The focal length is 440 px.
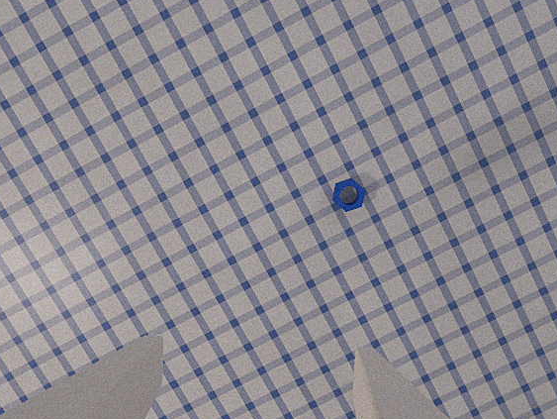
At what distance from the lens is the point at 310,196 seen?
250mm

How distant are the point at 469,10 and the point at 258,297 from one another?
0.197 metres

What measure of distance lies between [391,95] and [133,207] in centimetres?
15.8

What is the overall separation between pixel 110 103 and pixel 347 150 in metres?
0.134

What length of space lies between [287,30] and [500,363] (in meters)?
0.230

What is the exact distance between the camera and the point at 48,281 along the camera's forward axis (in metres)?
0.262

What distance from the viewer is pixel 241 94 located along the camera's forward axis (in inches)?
9.55

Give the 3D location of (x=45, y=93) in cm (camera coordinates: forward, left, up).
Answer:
(24.5, 12.8, 6.4)

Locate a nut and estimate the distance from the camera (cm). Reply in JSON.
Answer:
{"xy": [354, 203], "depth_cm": 24.2}

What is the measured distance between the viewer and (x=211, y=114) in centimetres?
24.5

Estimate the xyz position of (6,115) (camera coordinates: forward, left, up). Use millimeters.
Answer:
(248, 150, 52)

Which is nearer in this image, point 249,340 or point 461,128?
point 461,128

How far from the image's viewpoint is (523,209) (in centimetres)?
24.8

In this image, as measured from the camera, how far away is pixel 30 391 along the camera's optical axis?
272 mm

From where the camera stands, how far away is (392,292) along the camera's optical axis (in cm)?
25.7

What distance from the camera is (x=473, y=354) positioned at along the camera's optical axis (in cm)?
26.2
